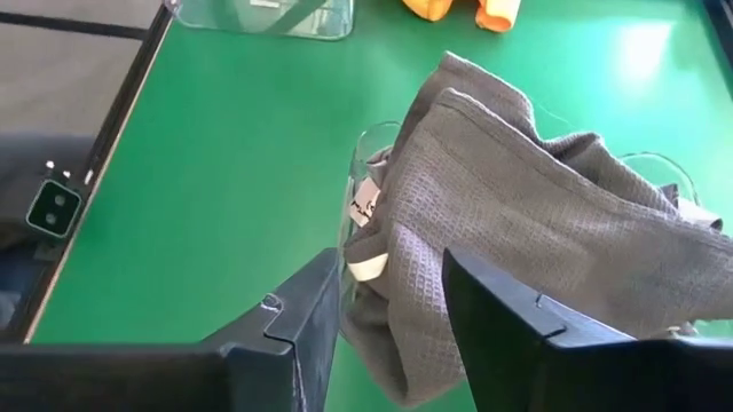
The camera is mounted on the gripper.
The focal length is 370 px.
How much farther forward along the approach axis is the topmost grey towel at 525,199 than the fingertips? Tell me briefly.
Answer:
126 mm.
How much left-right adjustment before the fingers are lined up with the topmost grey towel at 525,199? Tell me briefly.
Answer:
It's 90 mm right.
